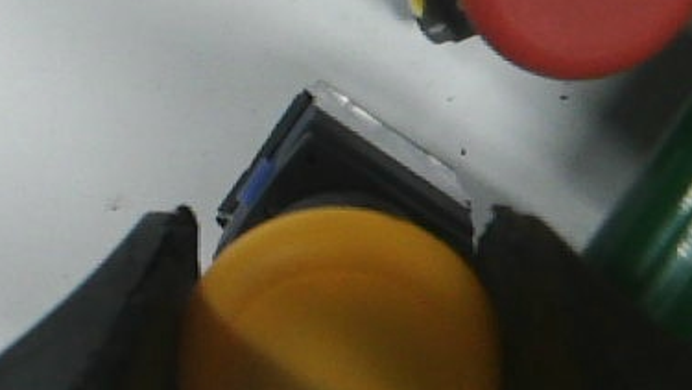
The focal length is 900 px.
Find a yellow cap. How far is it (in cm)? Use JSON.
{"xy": [340, 331], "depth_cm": 10.5}
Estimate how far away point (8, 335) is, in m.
0.21
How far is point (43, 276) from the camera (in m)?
0.20
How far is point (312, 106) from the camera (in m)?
0.16
